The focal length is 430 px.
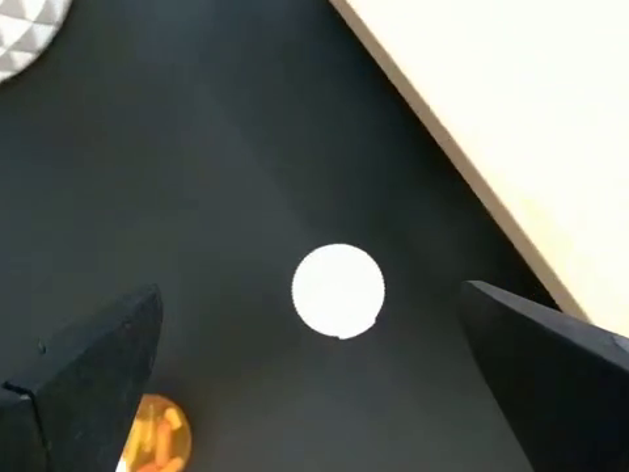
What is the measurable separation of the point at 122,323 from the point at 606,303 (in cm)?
13.9

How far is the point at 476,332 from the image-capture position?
0.103 meters

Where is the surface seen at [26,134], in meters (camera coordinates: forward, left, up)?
(0.203, 0.144, 0.051)

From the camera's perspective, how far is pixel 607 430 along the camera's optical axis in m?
0.070

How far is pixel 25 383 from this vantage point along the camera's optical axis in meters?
0.058

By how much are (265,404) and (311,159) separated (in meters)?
0.110

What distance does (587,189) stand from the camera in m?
0.144

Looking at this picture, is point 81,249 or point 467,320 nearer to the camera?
point 467,320

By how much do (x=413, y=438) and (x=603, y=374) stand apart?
12.4 centimetres

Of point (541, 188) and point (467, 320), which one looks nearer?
point (467, 320)

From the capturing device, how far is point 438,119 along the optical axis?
0.150m

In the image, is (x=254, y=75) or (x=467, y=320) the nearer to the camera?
(x=467, y=320)

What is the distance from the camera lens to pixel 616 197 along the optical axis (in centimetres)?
14.3

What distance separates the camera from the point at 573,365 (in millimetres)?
75

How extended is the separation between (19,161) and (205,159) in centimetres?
9.6

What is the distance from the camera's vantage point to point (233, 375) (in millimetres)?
183

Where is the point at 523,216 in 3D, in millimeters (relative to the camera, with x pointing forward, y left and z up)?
(143, -67, 6)
